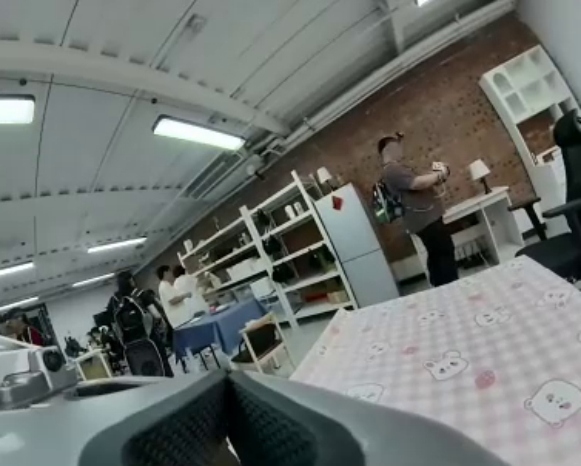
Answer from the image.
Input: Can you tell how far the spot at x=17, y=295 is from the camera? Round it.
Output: approx. 103 in
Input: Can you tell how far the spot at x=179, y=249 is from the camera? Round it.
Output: approx. 184 in
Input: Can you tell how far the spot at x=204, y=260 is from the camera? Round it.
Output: approx. 162 in
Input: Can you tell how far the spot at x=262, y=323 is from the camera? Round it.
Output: approx. 70 in
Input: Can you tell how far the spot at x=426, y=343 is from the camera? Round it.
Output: approx. 21 in
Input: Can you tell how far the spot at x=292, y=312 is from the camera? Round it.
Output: approx. 134 in
